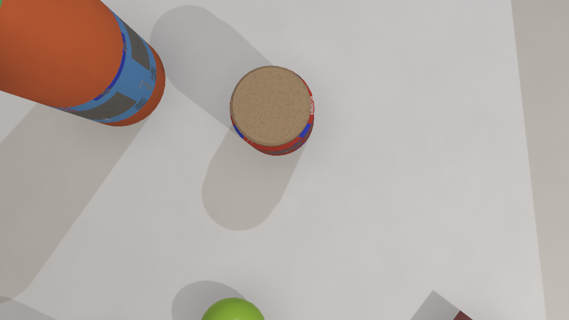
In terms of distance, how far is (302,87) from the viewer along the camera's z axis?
22.46 inches

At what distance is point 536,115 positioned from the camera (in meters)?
0.673

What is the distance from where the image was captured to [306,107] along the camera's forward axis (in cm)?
57.0

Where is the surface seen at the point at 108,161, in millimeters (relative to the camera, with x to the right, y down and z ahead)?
(-165, 1, 686)

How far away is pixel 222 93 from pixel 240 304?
0.195m

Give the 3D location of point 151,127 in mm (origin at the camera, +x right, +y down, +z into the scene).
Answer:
(-125, -31, 686)

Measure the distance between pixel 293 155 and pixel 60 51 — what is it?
0.285 metres

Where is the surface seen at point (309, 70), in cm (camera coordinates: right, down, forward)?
(2.4, -8.3, 68.3)

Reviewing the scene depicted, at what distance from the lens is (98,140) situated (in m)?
0.687

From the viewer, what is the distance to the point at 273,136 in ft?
1.869

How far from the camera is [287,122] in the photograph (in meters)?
0.570

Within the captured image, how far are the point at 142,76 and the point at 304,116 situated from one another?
140mm

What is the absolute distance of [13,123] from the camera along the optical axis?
2.268 feet

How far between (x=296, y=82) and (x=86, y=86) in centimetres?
16.2

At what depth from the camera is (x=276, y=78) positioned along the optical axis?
22.50 inches

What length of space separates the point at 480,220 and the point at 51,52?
41.4cm

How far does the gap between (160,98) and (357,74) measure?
0.609 feet

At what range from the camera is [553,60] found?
26.57 inches
